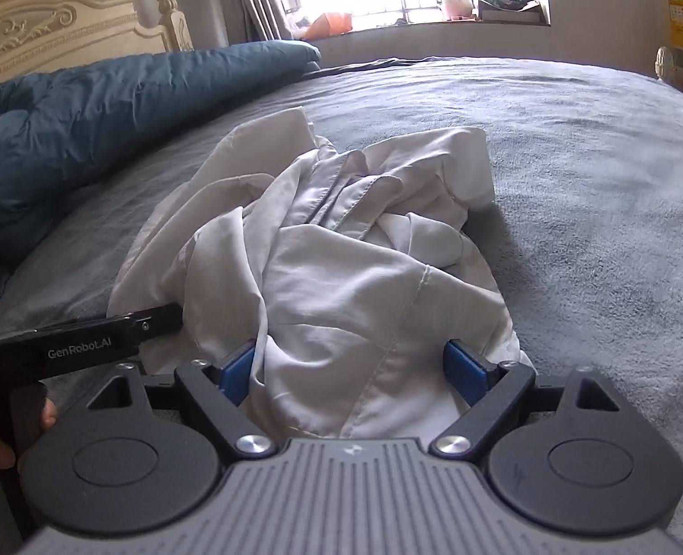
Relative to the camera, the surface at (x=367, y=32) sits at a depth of 1438 mm.
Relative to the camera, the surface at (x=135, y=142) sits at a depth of 616 mm.
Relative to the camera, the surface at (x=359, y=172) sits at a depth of 218 mm.
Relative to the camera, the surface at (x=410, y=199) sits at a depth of 197 mm.
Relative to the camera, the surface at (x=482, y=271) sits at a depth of 177 mm.
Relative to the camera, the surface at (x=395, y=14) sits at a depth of 1850 mm.
